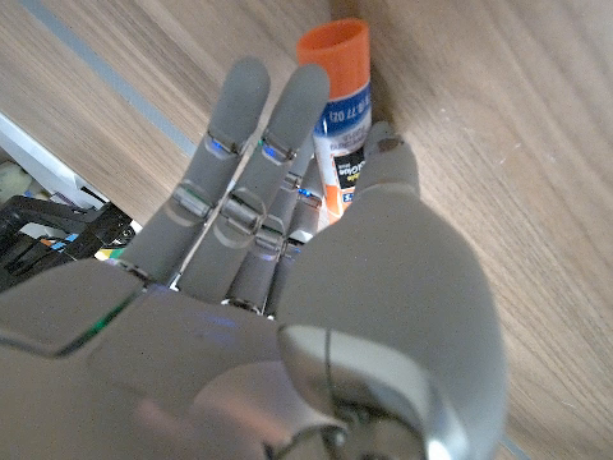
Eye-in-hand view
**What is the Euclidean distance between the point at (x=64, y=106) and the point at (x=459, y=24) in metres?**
It's about 0.336 metres.

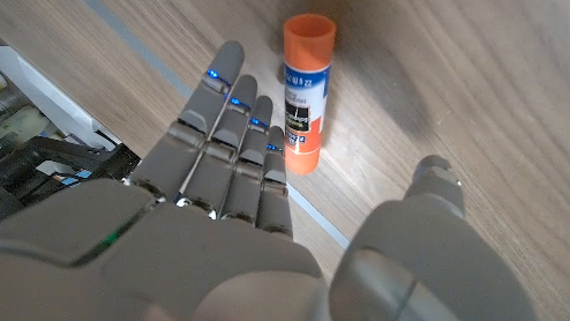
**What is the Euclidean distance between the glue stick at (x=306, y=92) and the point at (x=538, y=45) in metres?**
It's about 0.099 metres.

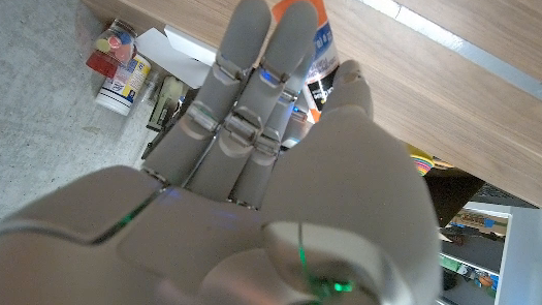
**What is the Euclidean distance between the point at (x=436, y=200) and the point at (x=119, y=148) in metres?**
It's about 1.342 metres.

